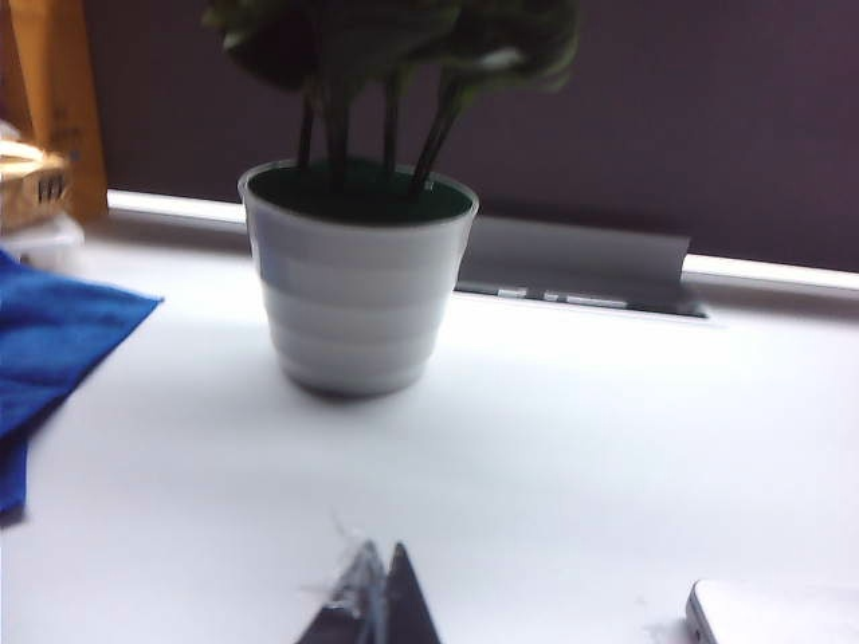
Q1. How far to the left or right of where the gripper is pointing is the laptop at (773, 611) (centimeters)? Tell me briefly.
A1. 15.8 cm right, approximately.

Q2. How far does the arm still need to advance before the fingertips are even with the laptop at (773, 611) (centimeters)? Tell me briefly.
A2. 11.5 cm forward.

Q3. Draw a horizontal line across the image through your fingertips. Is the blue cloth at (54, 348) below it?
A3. No.

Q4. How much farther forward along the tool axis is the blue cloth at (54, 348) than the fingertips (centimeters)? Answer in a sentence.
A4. That'd be 29.5 cm.

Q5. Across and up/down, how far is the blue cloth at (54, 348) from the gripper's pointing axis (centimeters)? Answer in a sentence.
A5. Shift 26.1 cm left and 14.1 cm down.

